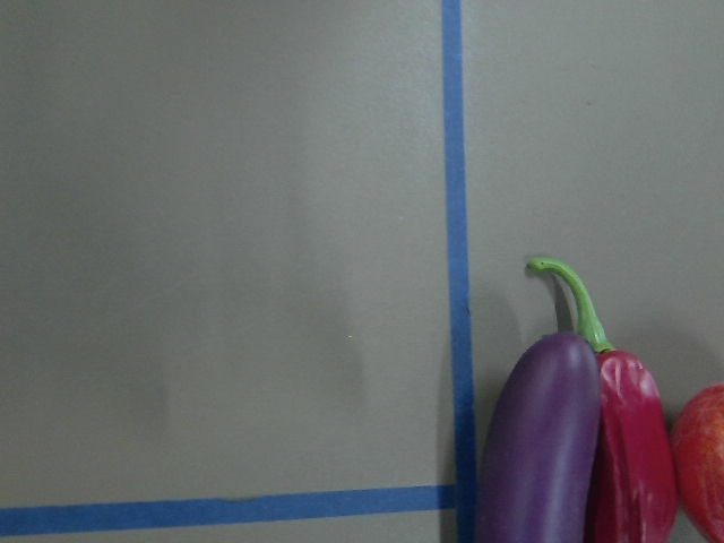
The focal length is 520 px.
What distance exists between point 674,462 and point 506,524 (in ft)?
0.272

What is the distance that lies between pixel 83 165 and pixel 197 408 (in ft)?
0.359

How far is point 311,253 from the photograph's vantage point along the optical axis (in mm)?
228

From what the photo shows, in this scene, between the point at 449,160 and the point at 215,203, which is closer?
the point at 215,203

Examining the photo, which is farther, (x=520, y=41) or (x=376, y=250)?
(x=520, y=41)

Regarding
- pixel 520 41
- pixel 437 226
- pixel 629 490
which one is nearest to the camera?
pixel 629 490

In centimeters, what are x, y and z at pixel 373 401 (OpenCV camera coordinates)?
(0.5, 5.5, 22.6)

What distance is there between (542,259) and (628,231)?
0.054 meters

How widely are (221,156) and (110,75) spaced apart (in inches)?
2.23

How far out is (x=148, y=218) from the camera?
21.7cm

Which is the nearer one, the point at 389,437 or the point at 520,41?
the point at 389,437

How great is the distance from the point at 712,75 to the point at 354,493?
0.949ft

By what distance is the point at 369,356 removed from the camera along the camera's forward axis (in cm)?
22.8

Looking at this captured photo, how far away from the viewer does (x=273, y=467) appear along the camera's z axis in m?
0.214

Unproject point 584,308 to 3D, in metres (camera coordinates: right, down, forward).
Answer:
(0.101, 0.016, 0.238)

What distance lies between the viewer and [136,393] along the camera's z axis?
0.678 ft

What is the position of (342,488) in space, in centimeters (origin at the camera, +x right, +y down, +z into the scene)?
(-0.8, 8.9, 21.9)

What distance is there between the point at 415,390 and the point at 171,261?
0.385ft

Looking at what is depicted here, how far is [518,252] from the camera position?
0.249 metres

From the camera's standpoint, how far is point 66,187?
211mm

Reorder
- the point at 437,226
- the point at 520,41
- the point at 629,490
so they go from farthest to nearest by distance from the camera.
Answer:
the point at 520,41 → the point at 437,226 → the point at 629,490

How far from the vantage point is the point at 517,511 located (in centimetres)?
19.2

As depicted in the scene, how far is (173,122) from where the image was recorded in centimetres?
22.3
